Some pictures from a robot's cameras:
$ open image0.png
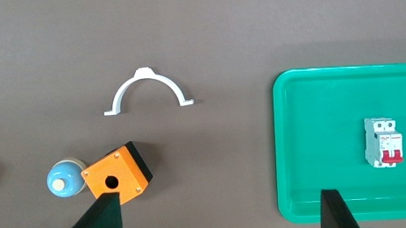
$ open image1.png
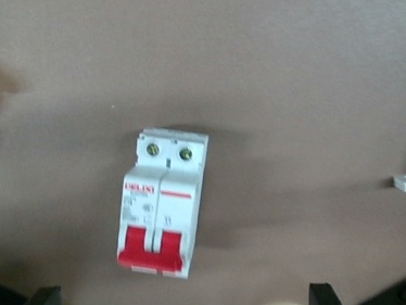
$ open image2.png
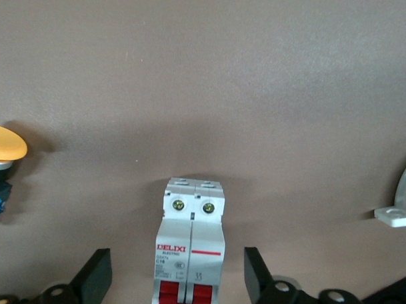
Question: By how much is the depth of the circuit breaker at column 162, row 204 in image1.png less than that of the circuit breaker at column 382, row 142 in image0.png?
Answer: 31.5cm

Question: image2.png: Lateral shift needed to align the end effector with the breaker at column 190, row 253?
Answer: 0.9cm right

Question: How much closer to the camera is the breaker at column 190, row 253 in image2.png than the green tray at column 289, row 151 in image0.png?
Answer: 45.9cm

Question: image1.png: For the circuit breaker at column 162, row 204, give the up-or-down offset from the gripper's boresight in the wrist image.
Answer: 2.3cm up

